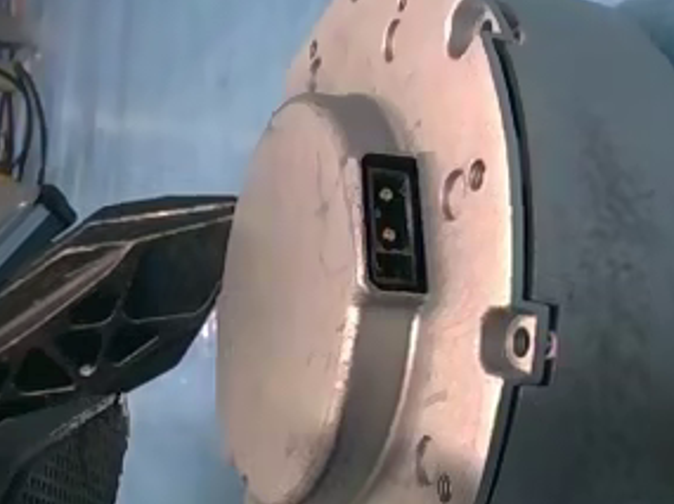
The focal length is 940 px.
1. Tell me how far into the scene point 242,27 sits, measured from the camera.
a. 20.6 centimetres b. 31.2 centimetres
b. 31.2 centimetres
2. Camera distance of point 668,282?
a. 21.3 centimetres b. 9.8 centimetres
b. 9.8 centimetres
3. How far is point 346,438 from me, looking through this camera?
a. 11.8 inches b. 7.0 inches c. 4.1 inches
c. 4.1 inches
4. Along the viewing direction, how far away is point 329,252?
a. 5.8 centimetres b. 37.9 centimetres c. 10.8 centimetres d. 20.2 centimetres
c. 10.8 centimetres
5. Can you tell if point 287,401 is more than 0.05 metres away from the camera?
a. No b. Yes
b. Yes
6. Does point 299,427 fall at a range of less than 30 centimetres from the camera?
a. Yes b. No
a. Yes
